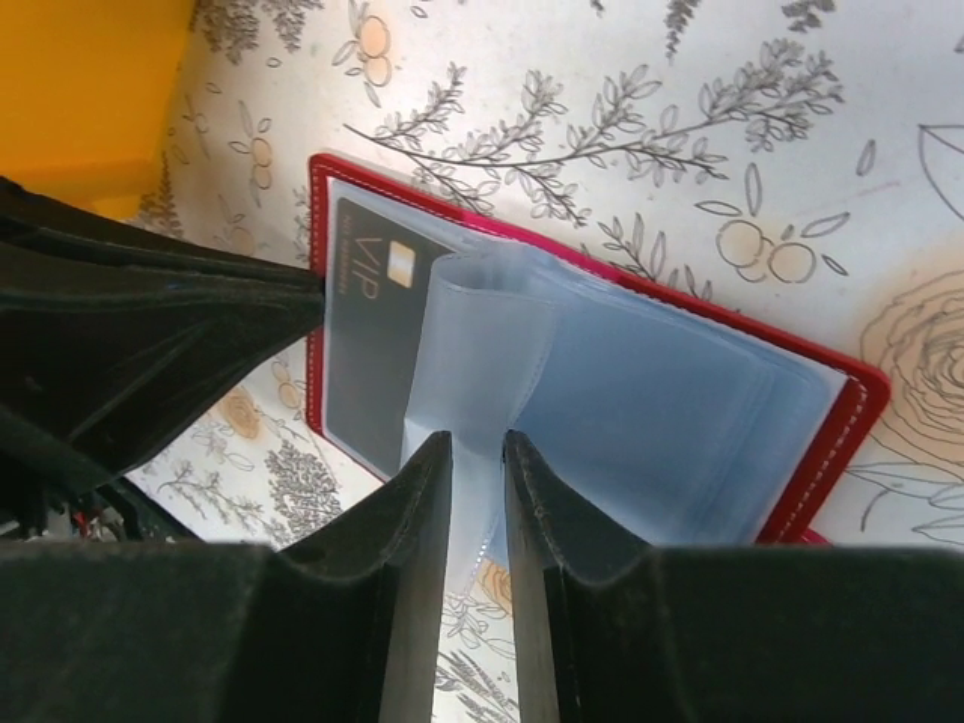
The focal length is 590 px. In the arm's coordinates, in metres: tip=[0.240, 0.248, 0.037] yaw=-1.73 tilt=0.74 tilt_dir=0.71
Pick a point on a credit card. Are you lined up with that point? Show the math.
Credit card: at (380, 274)
Where the gripper would land, going straight down: (495, 432)
Offset right in the picture ≈ -0.043 m
Offset up in the picture ≈ 0.035 m
Picture right, in the arm's axes = (cos(yaw), sin(yaw)) = (cos(-1.73), sin(-1.73)) = (-0.159, -0.987)
Picture up, in the arm's axes = (-sin(yaw), cos(yaw)) = (0.987, -0.159)
Move = offset right · picture right + offset up · picture up = -0.043 · (-0.159, -0.987) + 0.035 · (0.987, -0.159) = (0.041, 0.037) m
New position = tip + move = (0.240, 0.248) + (0.041, 0.037) = (0.281, 0.285) m
Length of the move = √(0.041² + 0.037²) = 0.055 m
Lined up (within 0.02 m)? 0.055 ≥ 0.02, so no
